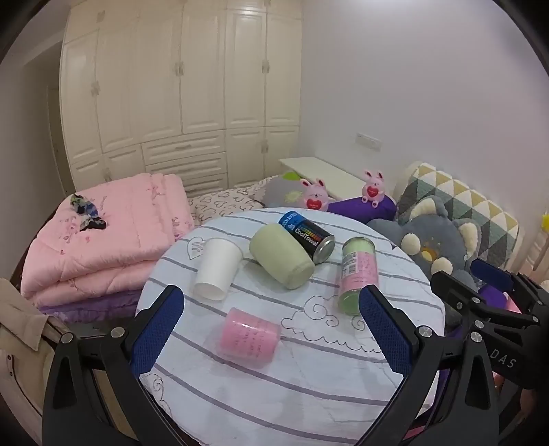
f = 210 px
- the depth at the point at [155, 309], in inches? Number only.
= 3.2
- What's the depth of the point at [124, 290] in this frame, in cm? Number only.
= 68.2
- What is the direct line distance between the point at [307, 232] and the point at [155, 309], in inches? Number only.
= 13.2
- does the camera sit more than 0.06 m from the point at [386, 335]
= yep
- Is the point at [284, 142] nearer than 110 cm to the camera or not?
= nope
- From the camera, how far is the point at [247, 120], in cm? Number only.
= 182.7
